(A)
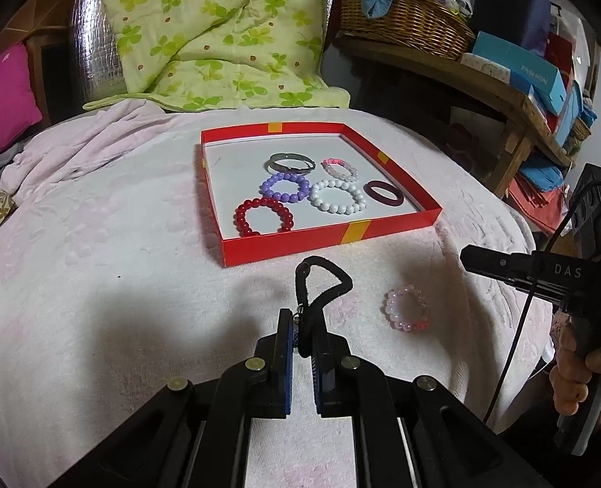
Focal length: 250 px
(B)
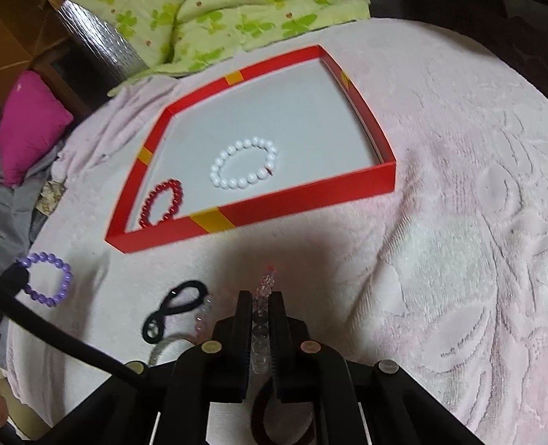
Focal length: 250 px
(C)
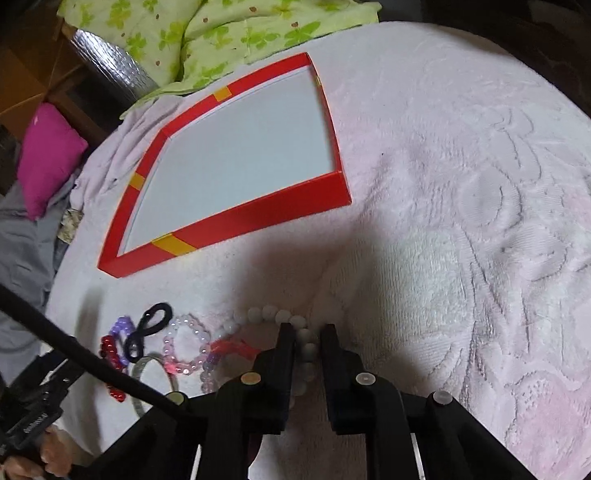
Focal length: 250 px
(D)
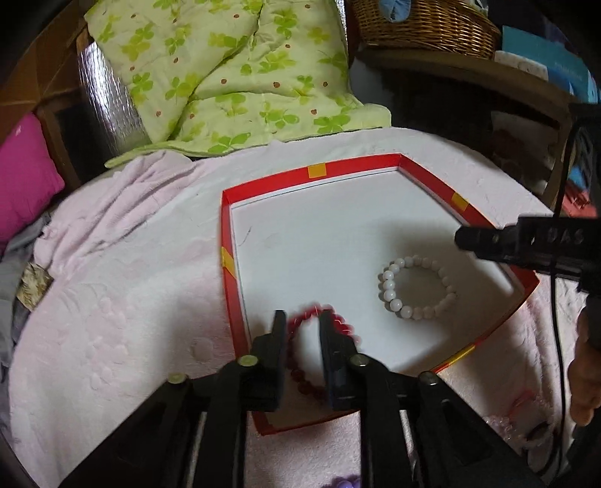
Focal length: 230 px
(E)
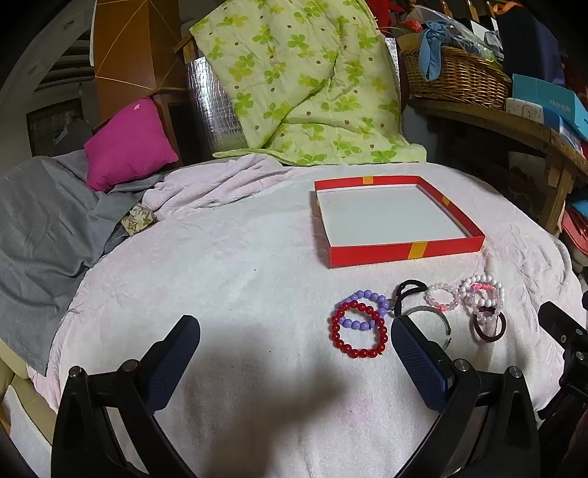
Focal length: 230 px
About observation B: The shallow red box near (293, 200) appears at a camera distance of 6.8 inches.
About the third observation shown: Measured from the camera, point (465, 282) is 4.2 inches away.
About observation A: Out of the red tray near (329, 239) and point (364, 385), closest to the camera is point (364, 385).
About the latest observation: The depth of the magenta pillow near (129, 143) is 23.3 inches.
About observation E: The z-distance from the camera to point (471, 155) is 30.1 inches.
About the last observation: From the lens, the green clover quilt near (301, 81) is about 29.0 inches away.
